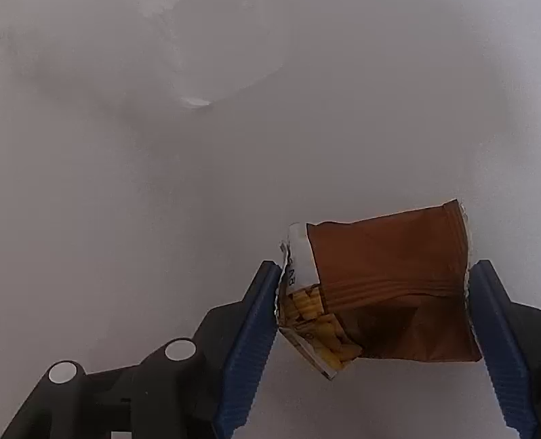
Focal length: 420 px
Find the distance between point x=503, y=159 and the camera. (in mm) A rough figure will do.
Roughly 135 millimetres.
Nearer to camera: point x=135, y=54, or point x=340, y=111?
Point x=340, y=111.
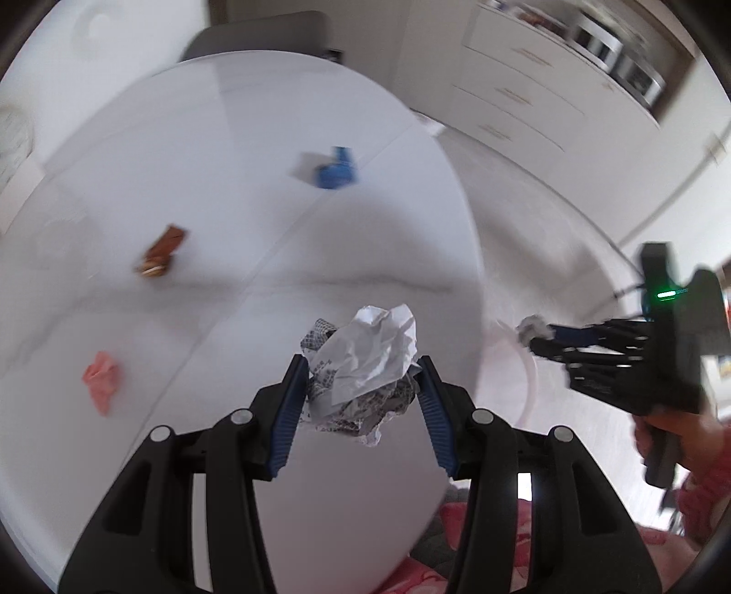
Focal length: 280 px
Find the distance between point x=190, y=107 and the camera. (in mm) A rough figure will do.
Roughly 353 millimetres.
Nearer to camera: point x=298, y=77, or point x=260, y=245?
Point x=260, y=245.
